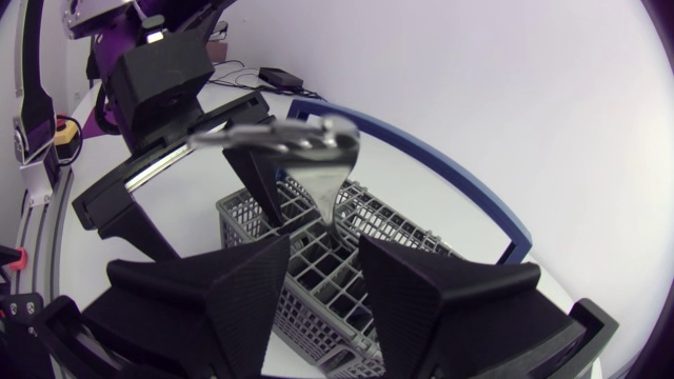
(1) Between the surface at (508, 37) and the surface at (169, 311), which is at greater depth?
Solution: the surface at (508, 37)
(2) Along the viewing direction, how far away is the surface at (469, 302)?
Solution: approximately 0.042 meters
(3) From where the camera is, is the surface at (200, 283) the more distant one compared to the surface at (455, 140)? Answer yes or no.
Solution: no
(4) Please determine how far apart the surface at (467, 193) and the surface at (508, 37) are.
Solution: approximately 0.638 meters
